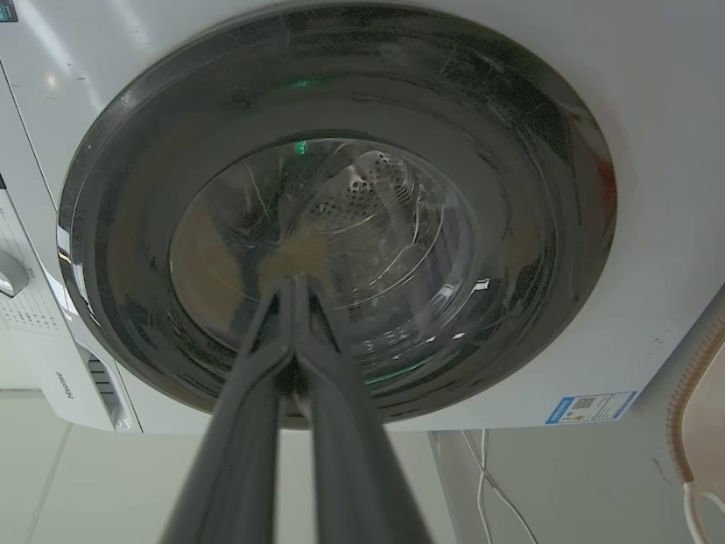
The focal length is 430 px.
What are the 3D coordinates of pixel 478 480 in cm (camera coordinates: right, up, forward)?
(31.4, -57.7, 126.9)

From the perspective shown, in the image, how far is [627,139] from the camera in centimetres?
41.1

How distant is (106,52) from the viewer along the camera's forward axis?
0.969ft

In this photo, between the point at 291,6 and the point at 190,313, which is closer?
the point at 291,6

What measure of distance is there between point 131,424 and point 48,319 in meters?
0.21

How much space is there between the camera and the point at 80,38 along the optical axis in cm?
29.0

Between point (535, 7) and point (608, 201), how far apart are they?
0.560 feet

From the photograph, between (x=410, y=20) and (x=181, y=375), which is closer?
(x=410, y=20)

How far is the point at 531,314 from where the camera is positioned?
47.2cm

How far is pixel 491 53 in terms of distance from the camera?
1.021 ft

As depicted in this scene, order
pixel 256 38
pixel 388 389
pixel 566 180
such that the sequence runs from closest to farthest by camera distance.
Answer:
pixel 256 38 < pixel 566 180 < pixel 388 389

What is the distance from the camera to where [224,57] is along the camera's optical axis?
0.27 metres

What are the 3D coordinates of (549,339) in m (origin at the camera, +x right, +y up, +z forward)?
(0.193, -0.070, 0.492)

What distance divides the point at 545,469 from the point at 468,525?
0.51 metres

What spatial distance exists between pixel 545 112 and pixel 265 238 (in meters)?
0.27

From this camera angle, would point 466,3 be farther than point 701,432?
No

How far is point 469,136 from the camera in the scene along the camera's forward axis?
341 millimetres

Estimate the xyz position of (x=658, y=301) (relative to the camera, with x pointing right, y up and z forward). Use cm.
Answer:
(33.4, -3.4, 55.0)

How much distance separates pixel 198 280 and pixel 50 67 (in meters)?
0.23

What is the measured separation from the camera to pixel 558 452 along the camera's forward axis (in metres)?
0.92

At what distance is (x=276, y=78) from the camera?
0.931 feet

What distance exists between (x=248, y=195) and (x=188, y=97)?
0.13 metres

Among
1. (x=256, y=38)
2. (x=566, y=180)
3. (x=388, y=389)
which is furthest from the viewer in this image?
(x=388, y=389)
